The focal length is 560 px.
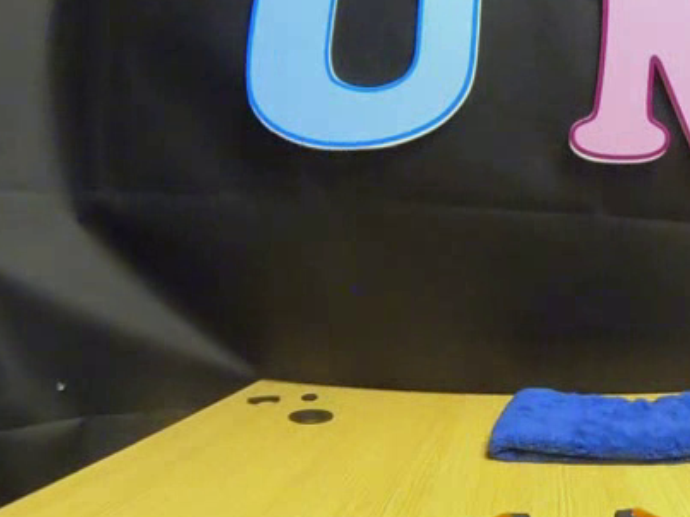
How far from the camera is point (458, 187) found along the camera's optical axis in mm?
666

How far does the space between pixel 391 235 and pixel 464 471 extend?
342 millimetres

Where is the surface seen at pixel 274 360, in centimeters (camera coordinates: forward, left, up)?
(81.2, 11.2, -16.4)

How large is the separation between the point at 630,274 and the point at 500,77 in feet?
1.071

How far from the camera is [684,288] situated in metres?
0.606

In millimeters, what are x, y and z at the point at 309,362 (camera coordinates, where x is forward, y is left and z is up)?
(796, 59, -164)

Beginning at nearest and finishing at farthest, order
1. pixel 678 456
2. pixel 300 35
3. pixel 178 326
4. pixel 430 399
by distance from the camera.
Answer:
pixel 678 456 → pixel 300 35 → pixel 430 399 → pixel 178 326

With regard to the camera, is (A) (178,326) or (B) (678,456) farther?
(A) (178,326)

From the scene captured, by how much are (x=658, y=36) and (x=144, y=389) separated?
35.50 inches

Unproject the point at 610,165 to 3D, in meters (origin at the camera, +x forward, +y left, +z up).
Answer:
(0.608, -0.314, 0.133)

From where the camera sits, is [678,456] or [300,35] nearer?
[678,456]

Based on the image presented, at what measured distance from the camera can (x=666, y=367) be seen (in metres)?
0.633

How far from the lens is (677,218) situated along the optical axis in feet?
1.945

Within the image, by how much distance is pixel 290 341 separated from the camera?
0.794 metres

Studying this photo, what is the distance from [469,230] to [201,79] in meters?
0.433

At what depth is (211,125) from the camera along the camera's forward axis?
0.719 meters

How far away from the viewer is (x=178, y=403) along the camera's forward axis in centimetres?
82.5

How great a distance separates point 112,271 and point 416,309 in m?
0.461

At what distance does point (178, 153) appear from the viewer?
0.737m

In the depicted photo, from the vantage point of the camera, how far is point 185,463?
523 mm

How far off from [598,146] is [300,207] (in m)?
0.387

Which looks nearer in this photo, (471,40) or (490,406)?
(471,40)

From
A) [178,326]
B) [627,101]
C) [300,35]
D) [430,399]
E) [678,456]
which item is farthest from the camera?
[178,326]
